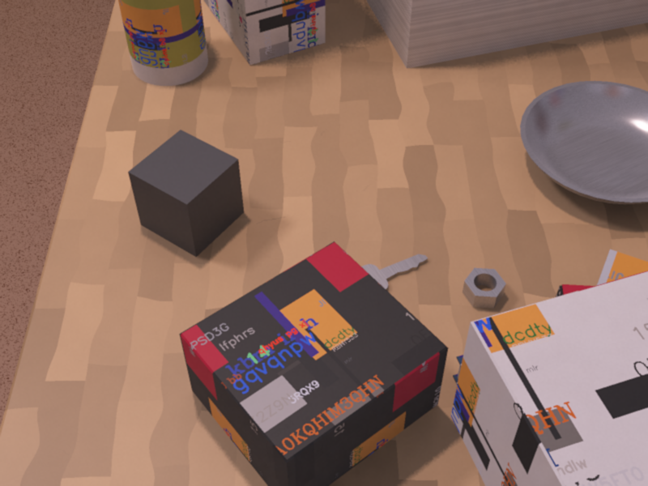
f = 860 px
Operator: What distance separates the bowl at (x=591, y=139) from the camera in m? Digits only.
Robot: 0.544
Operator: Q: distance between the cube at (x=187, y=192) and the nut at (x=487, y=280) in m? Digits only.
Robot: 0.169
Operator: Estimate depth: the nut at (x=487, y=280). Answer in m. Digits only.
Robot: 0.468
